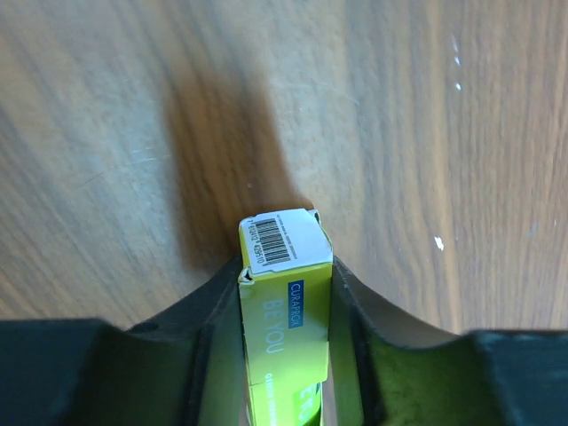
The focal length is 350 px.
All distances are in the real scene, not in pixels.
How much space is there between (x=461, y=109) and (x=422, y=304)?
0.102 m

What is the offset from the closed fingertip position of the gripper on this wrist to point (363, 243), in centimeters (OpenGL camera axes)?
(3.4, 0.6, -1.0)

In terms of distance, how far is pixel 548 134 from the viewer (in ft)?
0.505

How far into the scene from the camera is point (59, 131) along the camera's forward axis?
113 millimetres

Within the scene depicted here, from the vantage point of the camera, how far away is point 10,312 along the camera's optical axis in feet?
0.453

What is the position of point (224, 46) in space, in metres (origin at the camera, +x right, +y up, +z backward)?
(-0.022, 0.055, -0.112)

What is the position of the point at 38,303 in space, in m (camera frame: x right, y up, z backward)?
(-0.102, -0.034, -0.139)

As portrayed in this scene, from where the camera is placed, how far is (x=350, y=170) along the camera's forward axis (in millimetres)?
141

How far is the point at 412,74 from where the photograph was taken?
0.422 feet

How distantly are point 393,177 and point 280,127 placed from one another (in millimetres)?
53

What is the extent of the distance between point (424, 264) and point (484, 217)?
0.036 m

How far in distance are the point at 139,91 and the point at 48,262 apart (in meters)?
0.075

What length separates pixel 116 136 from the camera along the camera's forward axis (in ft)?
0.384

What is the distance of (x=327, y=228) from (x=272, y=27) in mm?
80

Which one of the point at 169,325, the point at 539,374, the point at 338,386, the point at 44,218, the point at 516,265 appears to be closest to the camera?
the point at 539,374

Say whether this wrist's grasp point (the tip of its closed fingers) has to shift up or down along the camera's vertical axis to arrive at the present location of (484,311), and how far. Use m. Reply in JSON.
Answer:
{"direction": "down", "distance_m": 0.036}

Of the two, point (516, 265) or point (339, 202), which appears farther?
point (516, 265)

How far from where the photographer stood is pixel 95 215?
0.418 ft

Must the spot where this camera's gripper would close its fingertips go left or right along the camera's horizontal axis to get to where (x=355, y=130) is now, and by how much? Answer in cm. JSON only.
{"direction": "right", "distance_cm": 2.6}

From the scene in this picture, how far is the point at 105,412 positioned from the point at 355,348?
1.99 inches

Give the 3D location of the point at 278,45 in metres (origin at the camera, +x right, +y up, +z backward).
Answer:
(-0.004, 0.057, -0.115)

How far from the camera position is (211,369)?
72mm

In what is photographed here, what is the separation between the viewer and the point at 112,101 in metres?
0.112

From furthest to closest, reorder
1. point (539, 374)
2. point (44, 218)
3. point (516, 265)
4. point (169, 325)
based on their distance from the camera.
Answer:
point (516, 265) > point (44, 218) > point (169, 325) > point (539, 374)

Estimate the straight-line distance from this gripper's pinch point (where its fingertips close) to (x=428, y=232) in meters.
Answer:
0.069

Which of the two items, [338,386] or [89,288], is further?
[89,288]

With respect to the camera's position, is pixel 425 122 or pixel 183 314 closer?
pixel 183 314
